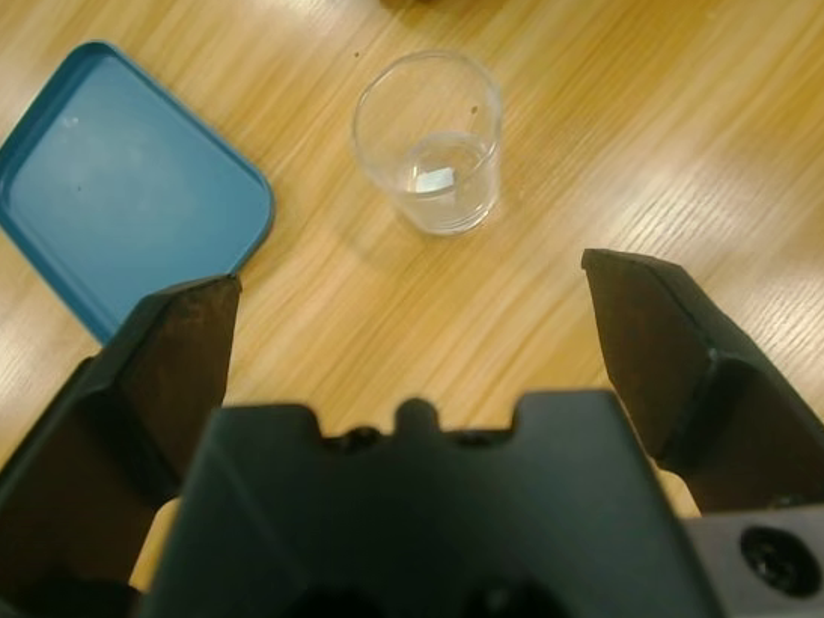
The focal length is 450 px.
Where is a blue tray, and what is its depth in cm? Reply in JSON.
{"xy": [124, 199], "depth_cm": 34.5}
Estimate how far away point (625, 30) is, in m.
0.277
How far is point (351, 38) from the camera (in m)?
0.317
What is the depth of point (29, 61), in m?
0.380
